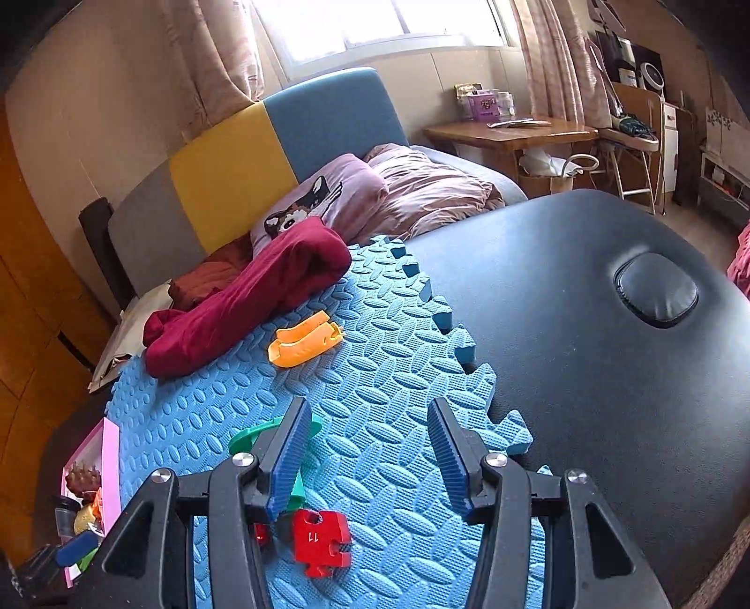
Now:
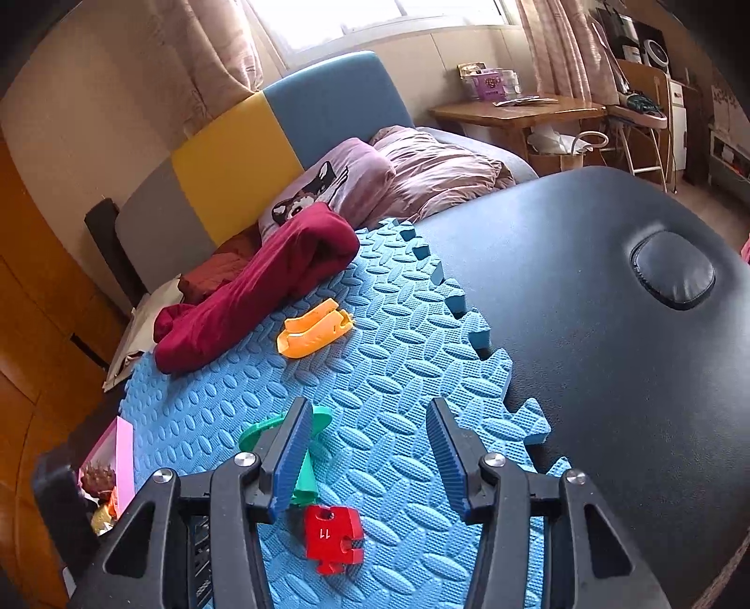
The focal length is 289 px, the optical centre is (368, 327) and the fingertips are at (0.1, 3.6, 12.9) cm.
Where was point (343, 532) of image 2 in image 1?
[332, 535]
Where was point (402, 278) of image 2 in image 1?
[391, 294]
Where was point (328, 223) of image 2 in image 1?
[323, 237]
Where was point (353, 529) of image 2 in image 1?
[341, 532]
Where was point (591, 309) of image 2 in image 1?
[574, 328]
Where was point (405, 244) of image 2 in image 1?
[395, 261]
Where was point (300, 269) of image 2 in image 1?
[292, 281]
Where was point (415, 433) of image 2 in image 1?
[402, 441]
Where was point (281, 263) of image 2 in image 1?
[275, 274]
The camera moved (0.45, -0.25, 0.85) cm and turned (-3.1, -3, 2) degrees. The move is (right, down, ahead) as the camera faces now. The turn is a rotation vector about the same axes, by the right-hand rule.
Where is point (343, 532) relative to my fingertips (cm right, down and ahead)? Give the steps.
Same point in image 1: (332, 535)
Lens distortion: too large to triangulate
Depth by eye ≈ 13.5 cm
Right of the camera ≈ -1.4 cm
Down from the camera ≈ 11.8 cm
From the fingertips = (right, down, depth) - fingertips = (-1.4, 11.8, 13.5) - (0.1, 3.6, 12.9) = (-1.5, 8.2, 0.6) cm
Between the fingers? no
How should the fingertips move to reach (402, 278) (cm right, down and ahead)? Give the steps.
Same point in image 1: (391, 294)
Lens distortion: small
Without the rotation = (391, 294) rotated by (3.1, 3, -2) degrees = (405, 277)
Shift in x = 405 - 402 = 3 px, too small to triangulate
Depth by eye ≈ 28.6 cm
Right of the camera = (x - centre x) · depth / focal length = (402 - 368) · 28.6 / 289 = 3.4 cm
Down from the camera = (y - centre y) · depth / focal length = (278 - 327) · 28.6 / 289 = -4.8 cm
From the fingertips = (right, down, depth) - fingertips = (3.4, -4.8, 28.6) - (0.1, 3.6, 12.9) = (3.3, -8.4, 15.7) cm
Between the fingers? no
